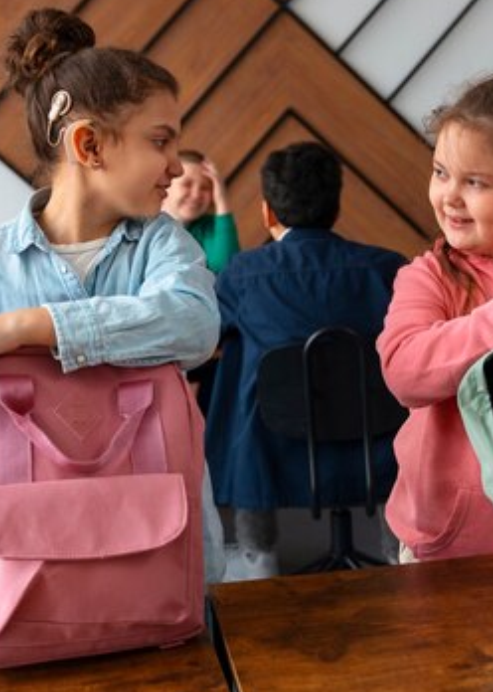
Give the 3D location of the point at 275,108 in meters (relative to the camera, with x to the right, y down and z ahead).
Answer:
(0.11, -0.88, 4.74)

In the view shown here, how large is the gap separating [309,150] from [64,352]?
6.87 ft

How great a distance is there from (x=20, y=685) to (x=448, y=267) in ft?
2.84

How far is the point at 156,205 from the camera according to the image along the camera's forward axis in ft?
5.25

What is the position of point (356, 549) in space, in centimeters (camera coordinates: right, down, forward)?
(33, 61, 391)

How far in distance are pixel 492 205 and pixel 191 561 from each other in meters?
0.70

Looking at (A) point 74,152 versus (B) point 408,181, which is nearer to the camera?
(A) point 74,152

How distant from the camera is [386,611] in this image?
57.8 inches

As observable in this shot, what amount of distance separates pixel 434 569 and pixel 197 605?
0.35m

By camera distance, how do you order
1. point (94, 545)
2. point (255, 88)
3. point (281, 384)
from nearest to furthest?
point (94, 545), point (281, 384), point (255, 88)

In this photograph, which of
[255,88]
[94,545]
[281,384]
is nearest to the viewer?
[94,545]

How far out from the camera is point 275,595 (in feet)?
5.04

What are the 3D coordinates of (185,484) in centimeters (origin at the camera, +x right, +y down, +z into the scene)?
(-6, 15, 138)

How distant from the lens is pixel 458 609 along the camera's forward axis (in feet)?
4.81

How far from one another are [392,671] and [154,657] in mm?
252

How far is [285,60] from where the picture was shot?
15.5 ft

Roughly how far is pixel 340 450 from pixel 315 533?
1.02 metres

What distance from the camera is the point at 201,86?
4717 millimetres

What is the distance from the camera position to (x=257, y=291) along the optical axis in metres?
3.29

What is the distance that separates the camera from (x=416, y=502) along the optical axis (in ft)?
5.82

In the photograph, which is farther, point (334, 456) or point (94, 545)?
point (334, 456)

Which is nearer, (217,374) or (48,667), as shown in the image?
(48,667)

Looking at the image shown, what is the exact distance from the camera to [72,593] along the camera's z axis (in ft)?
4.32
